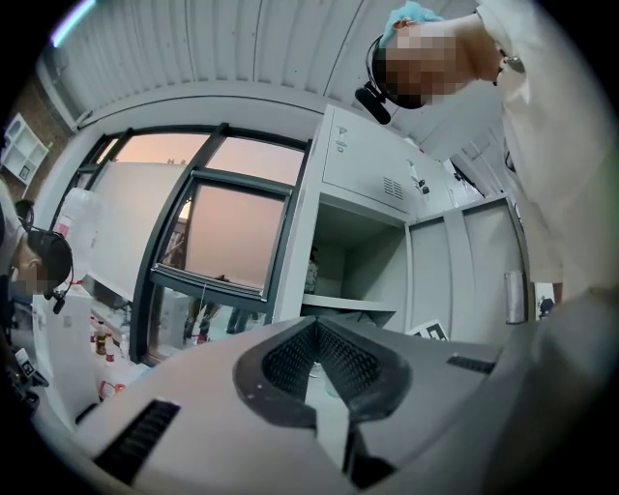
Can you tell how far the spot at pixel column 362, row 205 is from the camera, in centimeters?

The range from the camera to the spot at pixel column 362, row 205 is 31.8 cm.

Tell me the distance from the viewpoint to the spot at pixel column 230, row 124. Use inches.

The estimated depth of the spot at pixel column 230, row 124 from the camera is 44.6 in.

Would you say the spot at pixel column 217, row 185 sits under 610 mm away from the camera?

no

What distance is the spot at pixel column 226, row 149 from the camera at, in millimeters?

In this image, the depth of the spot at pixel column 226, row 149 is roughly 1159 mm.

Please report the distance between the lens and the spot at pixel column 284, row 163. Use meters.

Measured from the camera, the spot at pixel column 284, row 163 is 1.252 m away.

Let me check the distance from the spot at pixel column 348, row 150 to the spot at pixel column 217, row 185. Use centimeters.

The straight-line distance between the spot at pixel column 348, row 150 and the spot at pixel column 217, row 185 is 109.7 cm.

